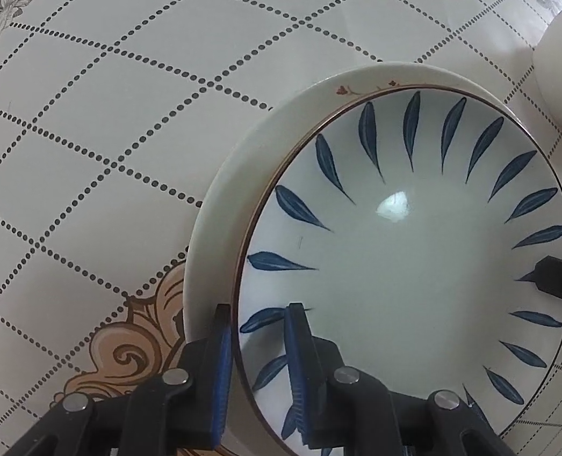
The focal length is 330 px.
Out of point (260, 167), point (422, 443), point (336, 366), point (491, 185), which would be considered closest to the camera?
point (422, 443)

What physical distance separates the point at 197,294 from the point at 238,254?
19mm

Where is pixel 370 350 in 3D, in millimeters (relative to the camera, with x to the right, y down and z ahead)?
(43, 58, 145)

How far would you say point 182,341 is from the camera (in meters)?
0.15

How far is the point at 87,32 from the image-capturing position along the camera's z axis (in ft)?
0.45

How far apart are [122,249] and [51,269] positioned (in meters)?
0.04

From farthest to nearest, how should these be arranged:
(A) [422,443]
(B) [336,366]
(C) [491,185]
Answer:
(C) [491,185] > (B) [336,366] > (A) [422,443]

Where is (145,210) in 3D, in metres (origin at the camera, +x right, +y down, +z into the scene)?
(-0.063, -0.008, 0.146)

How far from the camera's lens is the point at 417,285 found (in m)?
0.15

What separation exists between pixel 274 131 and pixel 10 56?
176mm

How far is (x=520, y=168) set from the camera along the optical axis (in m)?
0.13

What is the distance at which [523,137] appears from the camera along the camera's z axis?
0.12 metres

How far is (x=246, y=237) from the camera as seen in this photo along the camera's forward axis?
10.5 centimetres

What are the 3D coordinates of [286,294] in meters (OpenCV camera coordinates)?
(0.002, 0.026, 0.125)

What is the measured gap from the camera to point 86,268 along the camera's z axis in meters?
0.14

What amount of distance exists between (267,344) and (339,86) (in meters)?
0.10

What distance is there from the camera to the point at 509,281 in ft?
0.48

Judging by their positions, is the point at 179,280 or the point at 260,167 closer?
the point at 260,167

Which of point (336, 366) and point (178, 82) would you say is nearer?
point (336, 366)

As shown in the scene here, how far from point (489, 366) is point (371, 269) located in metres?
0.10

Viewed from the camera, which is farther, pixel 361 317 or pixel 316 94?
pixel 361 317

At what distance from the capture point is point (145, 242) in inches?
5.75
